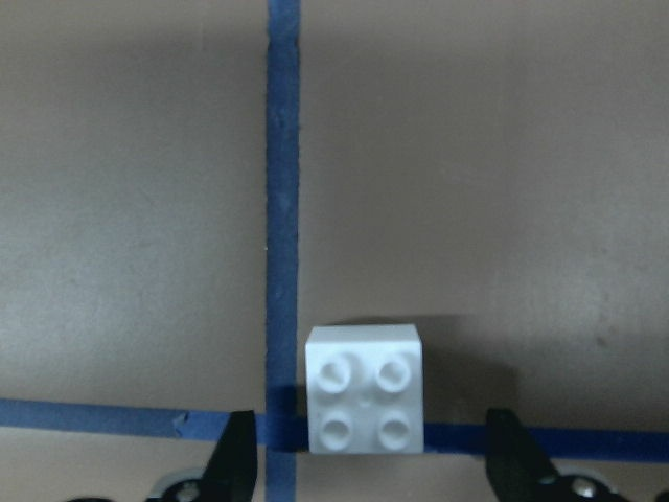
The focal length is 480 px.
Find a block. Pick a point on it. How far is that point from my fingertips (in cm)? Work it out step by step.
Where the fingertips would meet: pixel (374, 426), depth ~ 16.0 cm
Block: pixel (363, 368), depth ~ 13.8 cm
Ahead = object depth - fingertip depth = 13.8 - 16.0 = -2.2 cm
Right of the fingertips ~ -0.5 cm
Down from the fingertips ~ -2.5 cm
Distance = sqrt(ahead**2 + right**2 + down**2) = sqrt((-2.2)**2 + (-0.5)**2 + (-2.5)**2) = 3.4 cm
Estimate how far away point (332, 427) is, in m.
0.139
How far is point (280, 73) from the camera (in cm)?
15.1
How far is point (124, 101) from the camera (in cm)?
15.6
